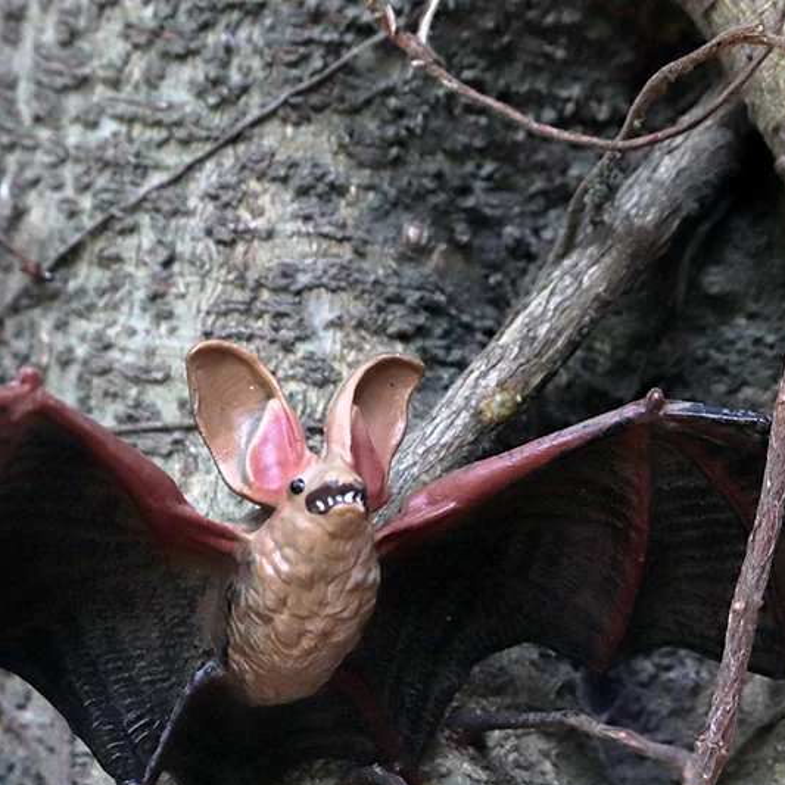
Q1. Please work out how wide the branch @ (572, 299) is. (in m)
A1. 0.018 meters.

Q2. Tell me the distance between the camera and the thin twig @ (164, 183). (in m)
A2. 0.610 meters.

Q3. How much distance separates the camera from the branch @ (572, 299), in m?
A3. 0.575 meters.

